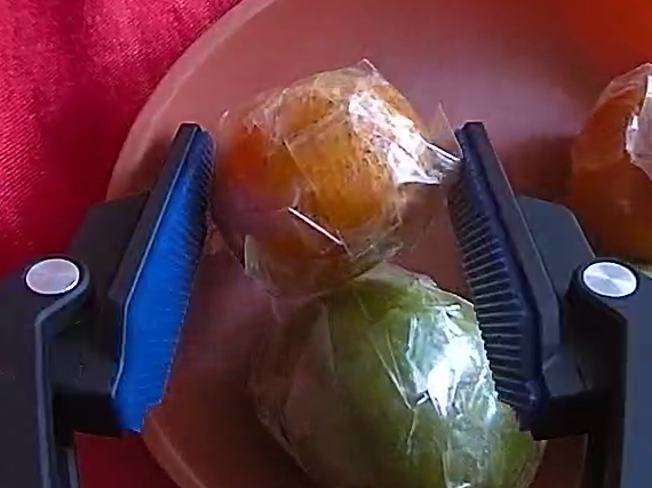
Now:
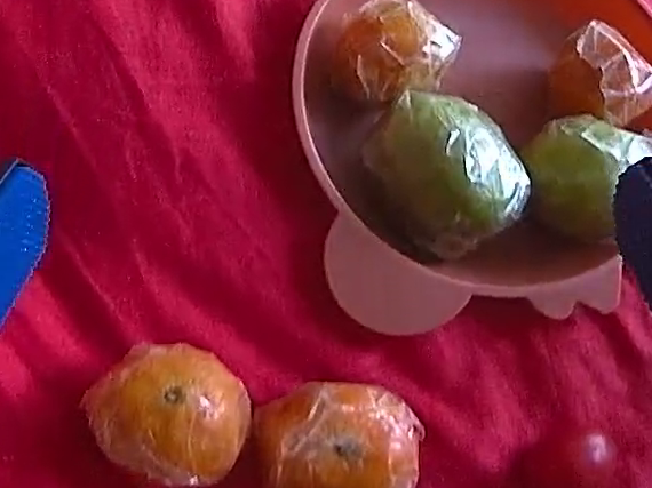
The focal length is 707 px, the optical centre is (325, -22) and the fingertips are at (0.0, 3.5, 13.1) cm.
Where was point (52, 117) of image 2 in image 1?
out of view
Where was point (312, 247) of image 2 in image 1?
out of view
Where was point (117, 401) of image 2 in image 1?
out of view
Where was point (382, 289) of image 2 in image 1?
out of view
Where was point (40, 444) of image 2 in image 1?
out of view
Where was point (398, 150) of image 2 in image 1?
[320, 429]
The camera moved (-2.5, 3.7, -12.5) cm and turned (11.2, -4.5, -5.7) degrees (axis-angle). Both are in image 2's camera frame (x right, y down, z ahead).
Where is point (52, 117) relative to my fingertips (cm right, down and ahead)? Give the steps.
Match in image 1: out of view, so can't triangulate
Depth ≈ 20.4 cm
Right of the camera ≈ -8.5 cm
Down from the camera ≈ 4.3 cm
From the fingertips = (right, down, depth) − fingertips = (-8.5, 4.3, 20.4) − (0.0, 3.5, 13.1) = (-8.5, 0.8, 7.3) cm
Between the fingers? no
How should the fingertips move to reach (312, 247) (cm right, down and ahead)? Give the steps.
Match in image 1: out of view, so can't triangulate
Depth ≈ 19.9 cm
Right of the camera ≈ -0.4 cm
Down from the camera ≈ 8.0 cm
From the fingertips = (right, down, depth) − fingertips = (-0.4, 8.0, 19.9) − (0.0, 3.5, 13.1) = (-0.4, 4.5, 6.8) cm
Between the fingers? no
